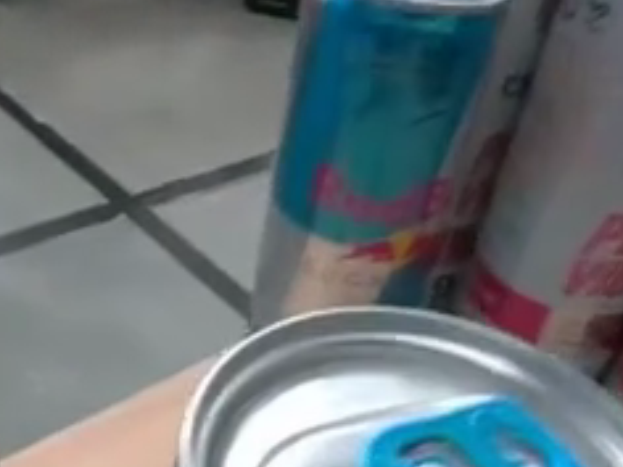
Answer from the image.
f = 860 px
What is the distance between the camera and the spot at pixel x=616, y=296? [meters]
0.26
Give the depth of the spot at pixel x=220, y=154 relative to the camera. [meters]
2.46
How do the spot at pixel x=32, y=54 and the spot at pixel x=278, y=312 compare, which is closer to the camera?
spot at pixel x=278, y=312
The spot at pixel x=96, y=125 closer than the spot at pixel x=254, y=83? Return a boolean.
true
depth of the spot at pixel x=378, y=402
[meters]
0.10
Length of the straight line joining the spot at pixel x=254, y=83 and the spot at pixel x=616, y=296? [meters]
2.69
